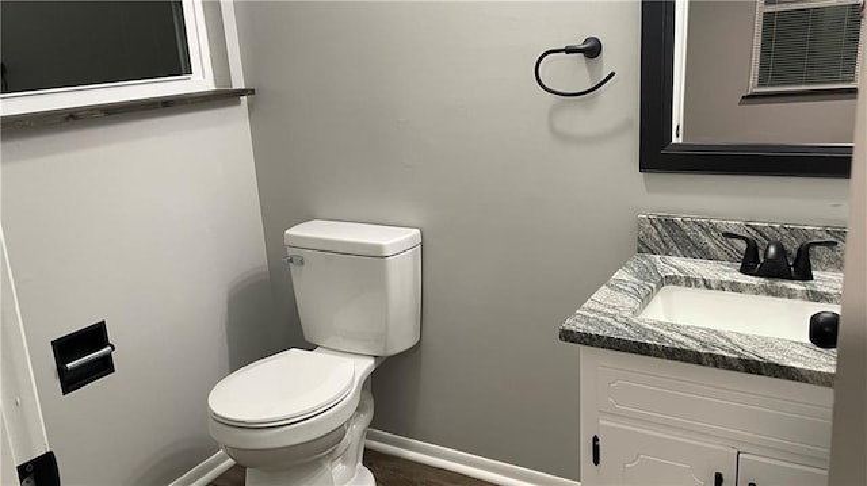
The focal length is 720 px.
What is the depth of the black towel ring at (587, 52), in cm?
180.5
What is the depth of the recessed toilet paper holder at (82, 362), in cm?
198.5
